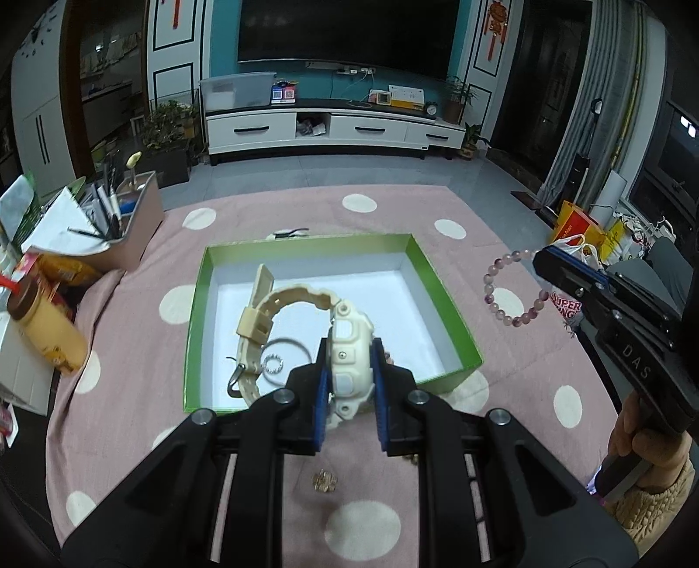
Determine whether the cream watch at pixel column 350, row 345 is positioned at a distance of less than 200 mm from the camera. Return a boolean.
True

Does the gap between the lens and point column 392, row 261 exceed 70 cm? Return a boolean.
False

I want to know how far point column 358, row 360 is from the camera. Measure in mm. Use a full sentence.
In this image, the depth of point column 358, row 360 is roughly 92 mm.

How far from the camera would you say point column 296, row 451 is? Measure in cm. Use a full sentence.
The camera is separated from point column 296, row 451 by 6.6 cm.

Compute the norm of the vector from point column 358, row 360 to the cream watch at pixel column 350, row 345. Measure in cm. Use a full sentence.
As the crow flies, point column 358, row 360 to the cream watch at pixel column 350, row 345 is 0.6 cm.

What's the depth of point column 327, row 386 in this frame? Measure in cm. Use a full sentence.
Relative to the camera, point column 327, row 386 sits at a depth of 9.1 cm.

